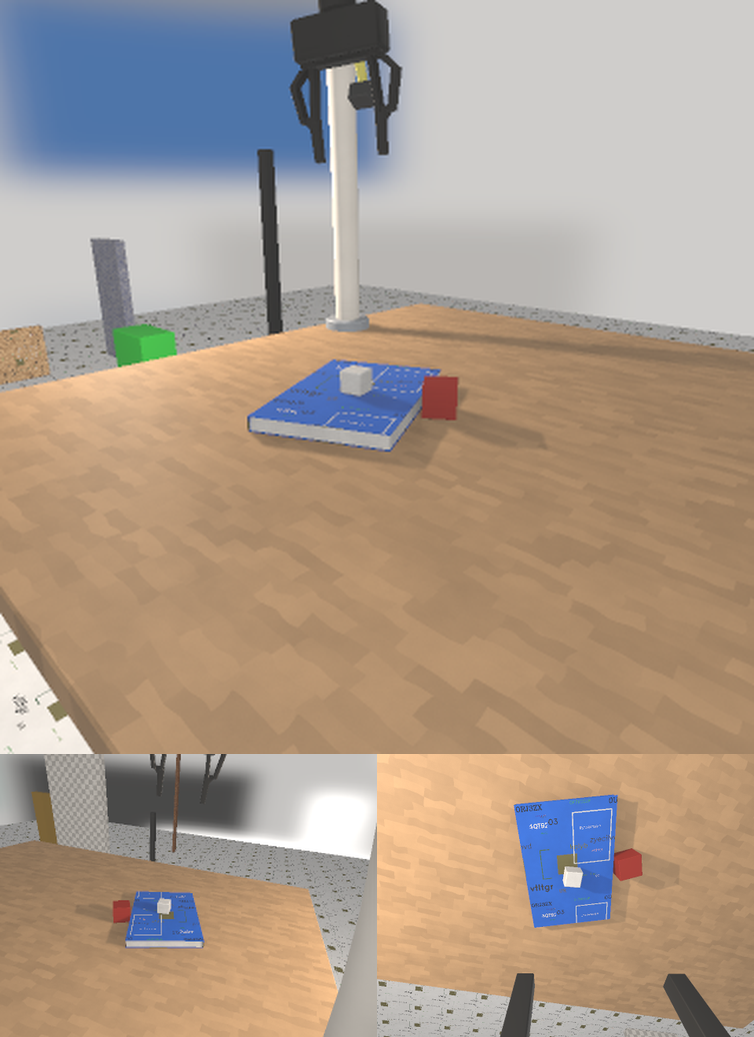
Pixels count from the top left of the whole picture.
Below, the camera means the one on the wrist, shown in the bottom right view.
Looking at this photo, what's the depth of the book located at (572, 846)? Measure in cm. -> ~36.5 cm
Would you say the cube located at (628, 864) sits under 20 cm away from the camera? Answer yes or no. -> No
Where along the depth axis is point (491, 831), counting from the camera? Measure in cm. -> ~35.2 cm
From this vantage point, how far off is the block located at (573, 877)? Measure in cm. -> ~36.2 cm
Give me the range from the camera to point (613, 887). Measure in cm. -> ~44.0 cm
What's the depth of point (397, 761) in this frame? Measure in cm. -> ~28.7 cm
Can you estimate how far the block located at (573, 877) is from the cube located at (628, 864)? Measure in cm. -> ~10.3 cm
